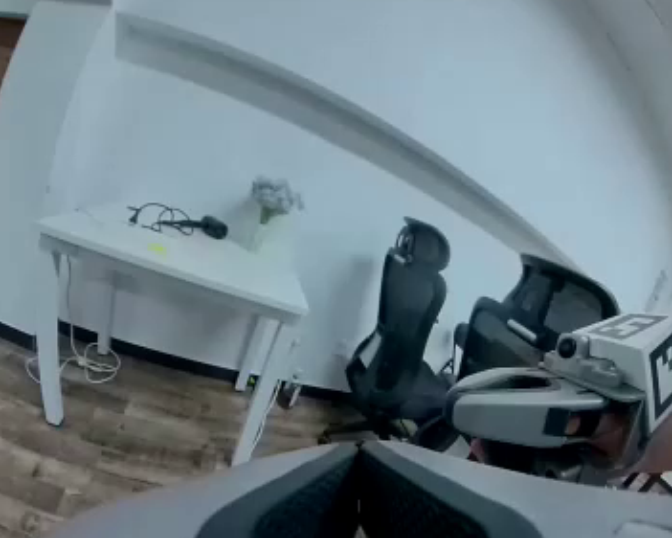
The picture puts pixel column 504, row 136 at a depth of 5 ft.
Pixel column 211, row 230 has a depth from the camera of 4 ft.
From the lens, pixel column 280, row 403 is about 5 ft away.
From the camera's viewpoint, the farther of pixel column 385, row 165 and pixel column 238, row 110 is pixel column 385, row 165.
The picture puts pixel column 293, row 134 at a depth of 4 ft.
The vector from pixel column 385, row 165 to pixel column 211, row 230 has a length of 3 ft.
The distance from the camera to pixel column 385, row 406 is 4 ft.
